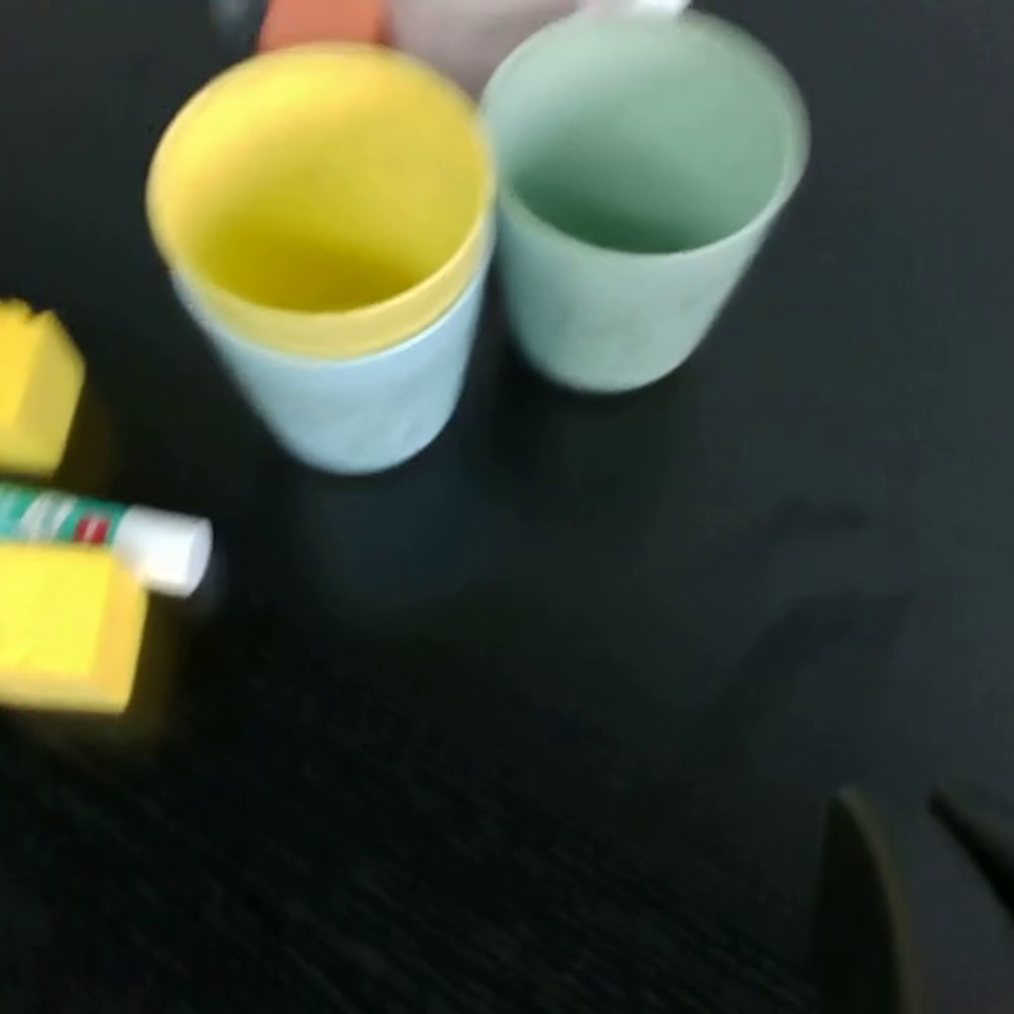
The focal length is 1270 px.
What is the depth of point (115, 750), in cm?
35.2
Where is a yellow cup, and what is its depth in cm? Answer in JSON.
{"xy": [320, 195], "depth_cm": 34.3}
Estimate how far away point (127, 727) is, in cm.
35.5
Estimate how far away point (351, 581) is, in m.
0.367
